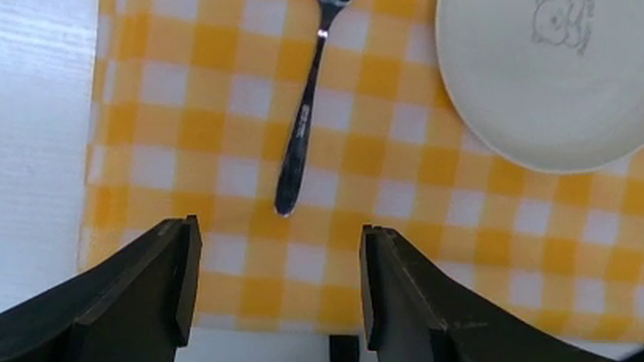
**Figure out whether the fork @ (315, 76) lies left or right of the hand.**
right

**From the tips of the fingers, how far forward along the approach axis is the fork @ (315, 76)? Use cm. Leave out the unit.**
20.2

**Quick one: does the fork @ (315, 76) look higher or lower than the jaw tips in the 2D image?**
higher

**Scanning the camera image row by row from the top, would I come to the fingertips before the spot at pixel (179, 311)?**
yes

